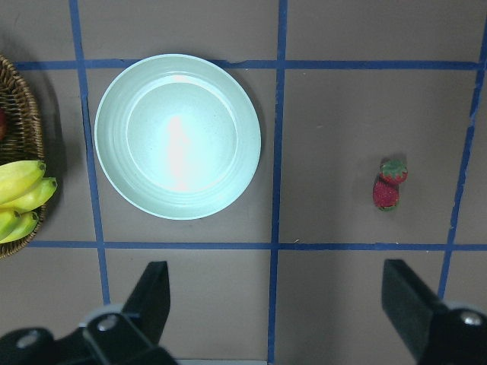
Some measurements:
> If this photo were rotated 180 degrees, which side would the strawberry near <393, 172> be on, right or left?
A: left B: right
A
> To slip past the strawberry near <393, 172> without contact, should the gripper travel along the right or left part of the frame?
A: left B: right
A
